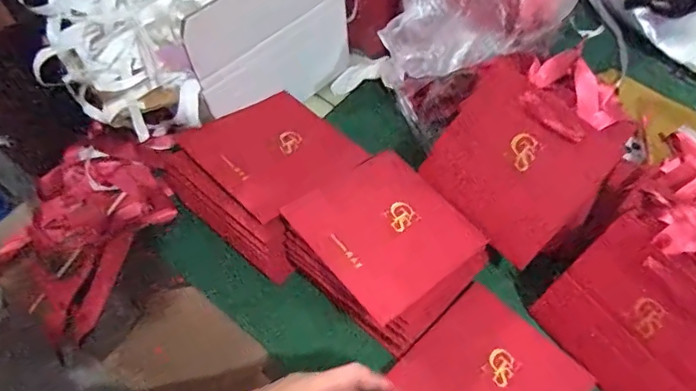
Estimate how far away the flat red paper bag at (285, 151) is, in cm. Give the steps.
Edges: (177, 136), (369, 154)
Real size ~ 19.6 cm
Apparent size = sqrt((369 - 177)**2 + (154 - 136)**2) = 193 px
Focal length ~ 470 px
Distance = focal length * real size / apparent size = 470 * 19.6 / 193 = 47.7 cm
